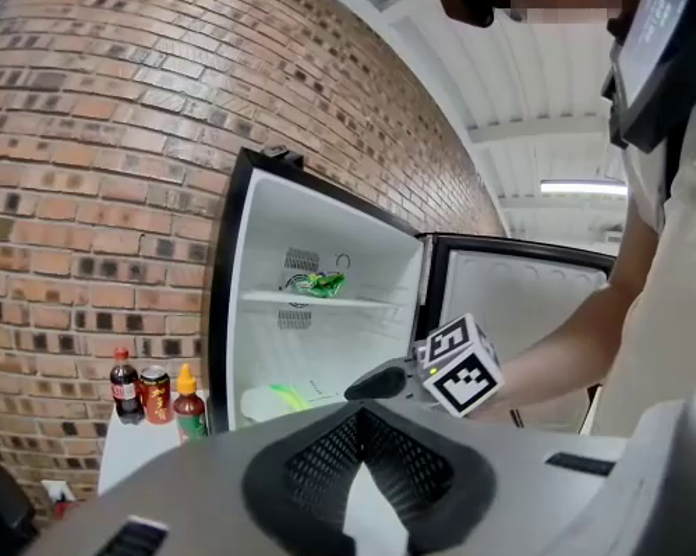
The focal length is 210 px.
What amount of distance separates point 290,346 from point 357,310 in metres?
0.207

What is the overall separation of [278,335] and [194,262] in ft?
0.917

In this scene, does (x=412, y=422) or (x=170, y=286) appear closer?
(x=412, y=422)

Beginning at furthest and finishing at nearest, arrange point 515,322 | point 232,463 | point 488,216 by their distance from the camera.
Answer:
point 488,216 → point 515,322 → point 232,463

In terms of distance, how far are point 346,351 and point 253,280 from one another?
1.081ft

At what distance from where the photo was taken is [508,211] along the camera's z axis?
2626 millimetres

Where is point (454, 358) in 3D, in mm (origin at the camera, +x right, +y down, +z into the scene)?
(97, 73, 170)

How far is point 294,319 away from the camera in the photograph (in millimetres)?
508

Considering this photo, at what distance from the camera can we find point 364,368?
0.528 meters

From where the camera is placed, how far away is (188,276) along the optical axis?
453 mm

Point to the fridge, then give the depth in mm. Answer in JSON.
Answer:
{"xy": [260, 254], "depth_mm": 438}

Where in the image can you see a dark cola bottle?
(124,383)

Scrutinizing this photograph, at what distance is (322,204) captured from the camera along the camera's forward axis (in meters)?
0.297

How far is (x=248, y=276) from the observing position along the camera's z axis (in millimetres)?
425

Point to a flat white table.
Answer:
(141, 456)

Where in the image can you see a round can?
[154,395]

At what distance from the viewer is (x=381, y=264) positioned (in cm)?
53.4

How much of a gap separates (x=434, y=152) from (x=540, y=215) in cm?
261.5

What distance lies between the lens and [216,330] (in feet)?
0.723

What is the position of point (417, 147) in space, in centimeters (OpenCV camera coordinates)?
(37.2, -72.2, 102.6)

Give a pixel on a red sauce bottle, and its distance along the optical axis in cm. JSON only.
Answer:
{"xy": [188, 404], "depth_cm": 26.8}

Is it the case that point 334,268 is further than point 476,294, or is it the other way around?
point 334,268
